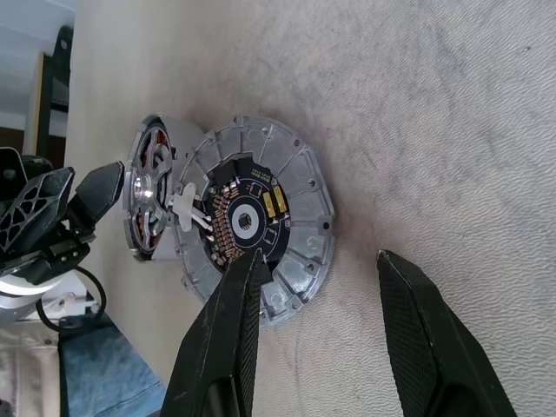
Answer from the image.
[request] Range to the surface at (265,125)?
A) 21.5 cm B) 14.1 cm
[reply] B) 14.1 cm
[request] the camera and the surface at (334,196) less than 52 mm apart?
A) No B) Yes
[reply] A) No
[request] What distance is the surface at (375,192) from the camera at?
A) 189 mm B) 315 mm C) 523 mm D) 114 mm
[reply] D) 114 mm
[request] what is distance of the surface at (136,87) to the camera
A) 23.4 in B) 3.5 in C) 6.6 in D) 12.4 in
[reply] D) 12.4 in
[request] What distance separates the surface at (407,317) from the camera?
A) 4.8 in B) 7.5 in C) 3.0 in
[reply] C) 3.0 in
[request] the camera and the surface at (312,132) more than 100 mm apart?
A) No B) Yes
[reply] B) Yes
